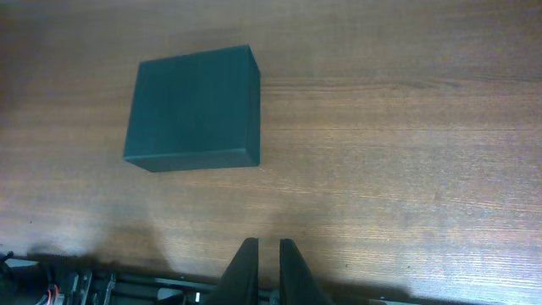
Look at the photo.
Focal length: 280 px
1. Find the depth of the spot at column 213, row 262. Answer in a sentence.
The spot at column 213, row 262 sits about 43.6 cm away.
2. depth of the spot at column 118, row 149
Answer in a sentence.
The depth is 54.4 cm.
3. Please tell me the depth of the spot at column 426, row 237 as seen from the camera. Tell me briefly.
Around 38.3 cm.
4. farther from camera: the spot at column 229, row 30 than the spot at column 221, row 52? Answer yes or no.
Yes
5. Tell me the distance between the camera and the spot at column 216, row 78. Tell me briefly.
Depth: 44.0 cm.
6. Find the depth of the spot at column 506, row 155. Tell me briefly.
Around 39.1 cm.
